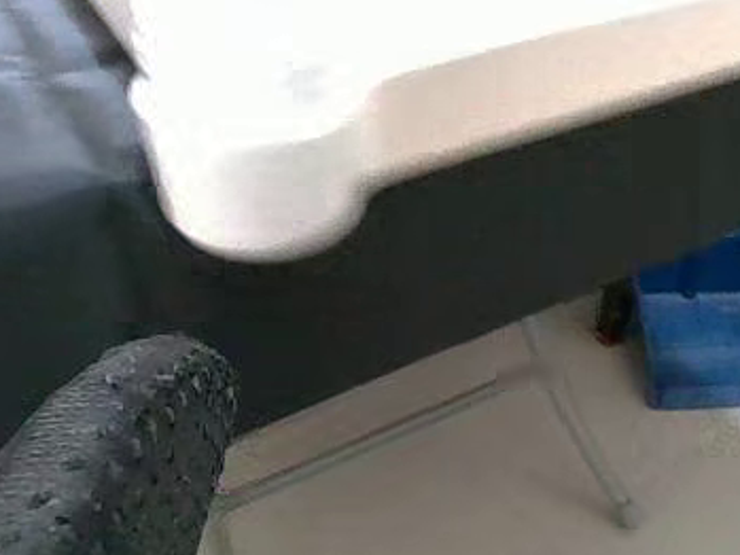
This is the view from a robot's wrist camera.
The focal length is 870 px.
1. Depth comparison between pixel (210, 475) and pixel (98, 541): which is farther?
pixel (210, 475)
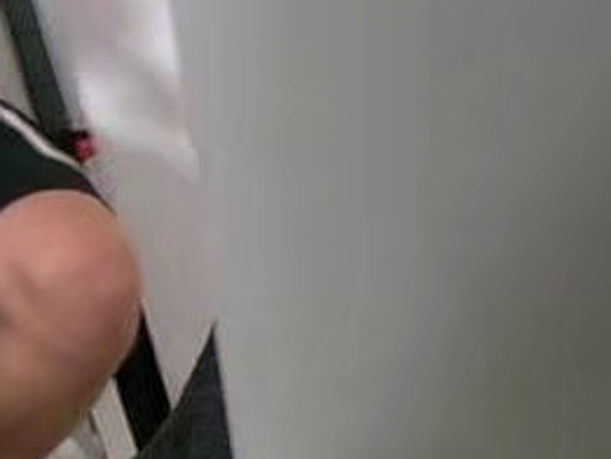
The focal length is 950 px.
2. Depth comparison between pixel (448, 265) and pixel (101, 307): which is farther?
pixel (101, 307)
